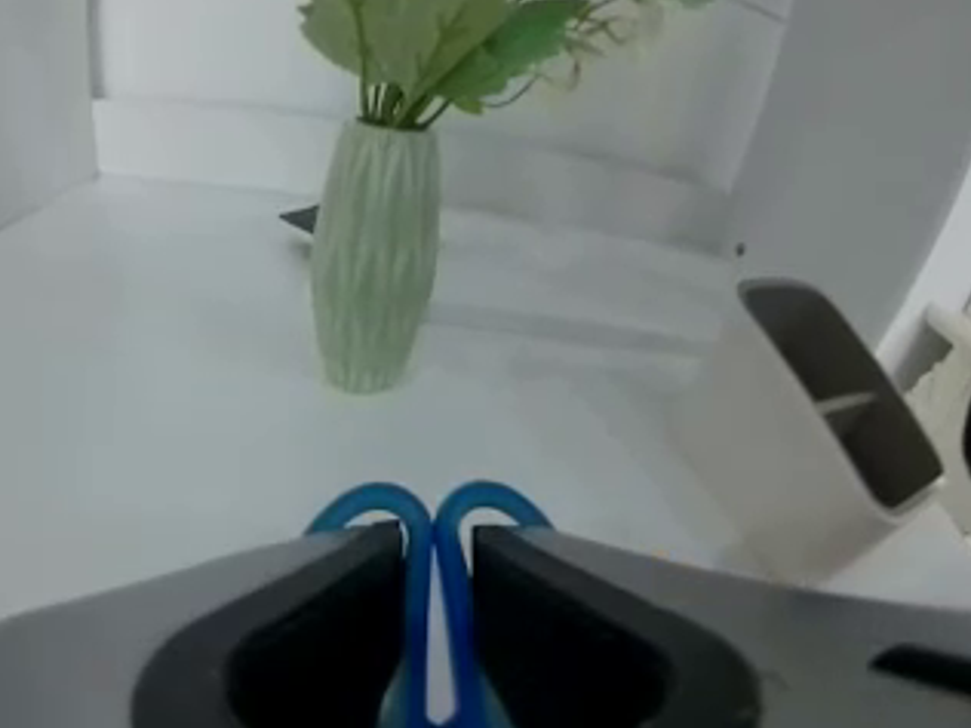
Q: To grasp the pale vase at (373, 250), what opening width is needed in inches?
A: approximately 2.1 inches
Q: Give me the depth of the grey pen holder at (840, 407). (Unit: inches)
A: approximately 6.9 inches
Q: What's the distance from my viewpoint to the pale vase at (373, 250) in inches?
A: approximately 7.0 inches
